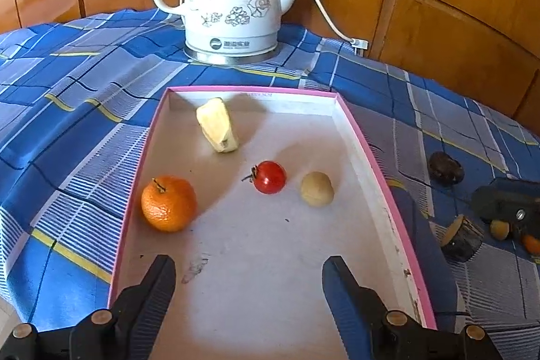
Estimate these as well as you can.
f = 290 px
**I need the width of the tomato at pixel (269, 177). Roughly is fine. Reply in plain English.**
The physical width of the tomato at pixel (269, 177) comes out to 0.03 meters.

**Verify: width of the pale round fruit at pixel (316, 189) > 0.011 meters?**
yes

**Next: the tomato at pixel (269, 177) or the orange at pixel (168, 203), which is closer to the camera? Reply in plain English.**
Between the tomato at pixel (269, 177) and the orange at pixel (168, 203), the lens is nearest to the orange.

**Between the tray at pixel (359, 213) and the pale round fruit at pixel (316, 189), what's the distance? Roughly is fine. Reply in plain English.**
The segment joining the tray at pixel (359, 213) and the pale round fruit at pixel (316, 189) has a length of 0.05 meters.

